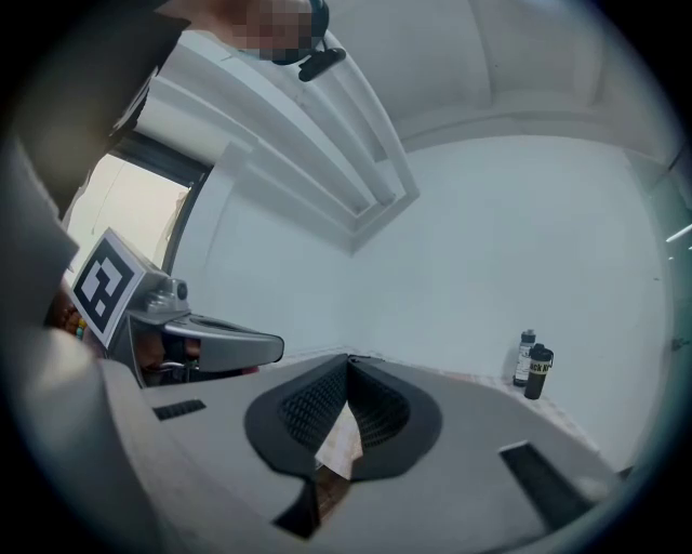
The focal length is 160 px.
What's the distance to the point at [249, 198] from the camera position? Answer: Approximately 26.6 inches.
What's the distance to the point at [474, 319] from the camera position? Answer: Approximately 28.2 inches.
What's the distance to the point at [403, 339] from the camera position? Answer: Approximately 35.9 inches.
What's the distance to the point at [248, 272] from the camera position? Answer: Approximately 26.6 inches.
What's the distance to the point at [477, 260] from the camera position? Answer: Approximately 30.1 inches.
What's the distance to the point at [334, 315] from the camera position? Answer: Approximately 44.4 inches.
